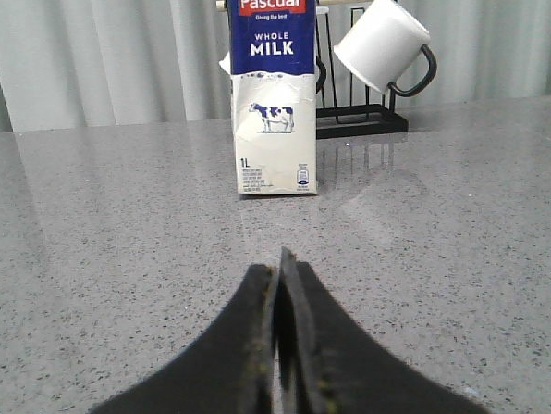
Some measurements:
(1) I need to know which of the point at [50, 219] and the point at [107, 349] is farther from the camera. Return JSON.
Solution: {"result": "point at [50, 219]"}
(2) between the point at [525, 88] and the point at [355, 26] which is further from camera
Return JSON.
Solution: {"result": "point at [525, 88]"}
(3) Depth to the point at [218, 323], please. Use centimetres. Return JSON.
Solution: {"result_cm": 8.6}
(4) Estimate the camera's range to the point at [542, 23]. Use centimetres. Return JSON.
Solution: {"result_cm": 72.5}
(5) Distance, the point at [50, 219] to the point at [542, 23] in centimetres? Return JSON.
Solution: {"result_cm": 77.0}
